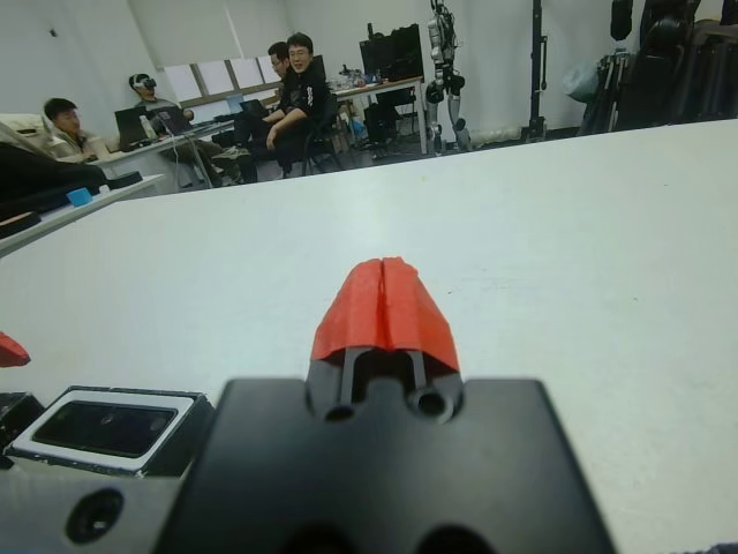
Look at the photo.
**Question:** what is distance of point <693, 350> to the camera
**Answer:** 0.17m.

**Question:** closer to camera: point <567, 28> or point <129, 72>?
**Answer:** Point <567, 28>.

**Question:** How far is point <151, 61> from me, looking through this camera?
**Answer:** 3.36m.

**Question:** Quick one: depth of point <92, 172>?
**Answer:** 1.11m.

**Question:** How distant is point <567, 28> from point <129, 72>?
**Answer:** 3.78m.

**Question:** In this picture, how far from the camera is point <626, 450>?
**Answer:** 0.14m.

**Question:** For this image, determine the depth of point <67, 66>.
**Answer:** 2.68m.

